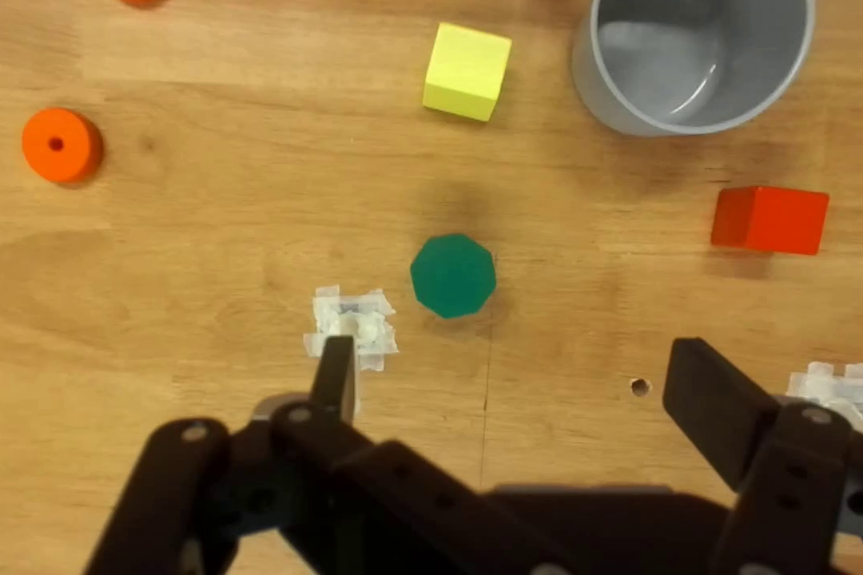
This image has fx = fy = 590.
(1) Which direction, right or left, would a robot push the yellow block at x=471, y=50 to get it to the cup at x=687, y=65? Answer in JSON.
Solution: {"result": "right"}
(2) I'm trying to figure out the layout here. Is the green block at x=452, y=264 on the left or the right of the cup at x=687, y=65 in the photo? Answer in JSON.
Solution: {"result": "left"}
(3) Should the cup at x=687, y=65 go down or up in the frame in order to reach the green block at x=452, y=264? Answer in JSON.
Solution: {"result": "down"}
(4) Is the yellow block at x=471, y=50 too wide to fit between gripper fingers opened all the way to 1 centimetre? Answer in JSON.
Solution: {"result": true}
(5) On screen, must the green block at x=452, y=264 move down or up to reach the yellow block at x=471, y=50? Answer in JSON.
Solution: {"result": "up"}
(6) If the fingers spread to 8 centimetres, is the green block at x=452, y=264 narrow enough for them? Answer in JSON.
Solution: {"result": true}
